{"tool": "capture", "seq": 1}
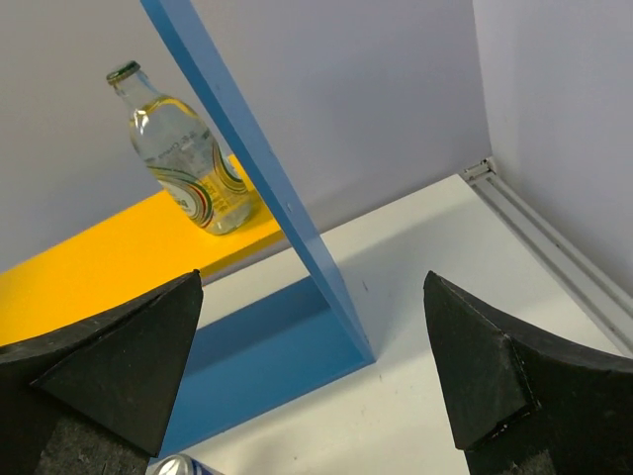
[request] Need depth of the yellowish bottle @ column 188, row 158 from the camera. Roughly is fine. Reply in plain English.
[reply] Around 333 mm.
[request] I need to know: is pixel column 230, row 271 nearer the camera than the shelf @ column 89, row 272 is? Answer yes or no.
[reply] no
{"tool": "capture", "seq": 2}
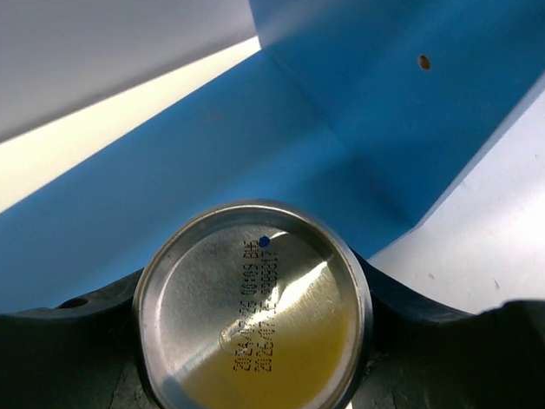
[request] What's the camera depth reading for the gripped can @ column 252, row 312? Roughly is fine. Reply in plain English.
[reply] 79 mm, roughly.
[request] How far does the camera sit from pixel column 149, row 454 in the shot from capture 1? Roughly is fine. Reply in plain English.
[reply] Depth: 108 mm.
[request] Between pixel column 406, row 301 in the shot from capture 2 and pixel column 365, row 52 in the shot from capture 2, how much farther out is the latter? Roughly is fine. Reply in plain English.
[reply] by 75 mm
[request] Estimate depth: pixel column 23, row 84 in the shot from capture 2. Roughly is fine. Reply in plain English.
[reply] 286 mm.
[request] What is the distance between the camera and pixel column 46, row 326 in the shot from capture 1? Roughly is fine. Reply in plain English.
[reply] Maybe 401 mm.
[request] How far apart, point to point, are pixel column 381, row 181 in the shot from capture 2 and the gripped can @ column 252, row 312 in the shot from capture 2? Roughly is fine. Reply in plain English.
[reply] Roughly 175 mm.
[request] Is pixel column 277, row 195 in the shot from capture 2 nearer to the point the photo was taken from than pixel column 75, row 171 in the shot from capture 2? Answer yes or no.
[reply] yes
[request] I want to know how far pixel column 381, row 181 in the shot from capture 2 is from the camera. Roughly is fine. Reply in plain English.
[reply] That's 230 mm.
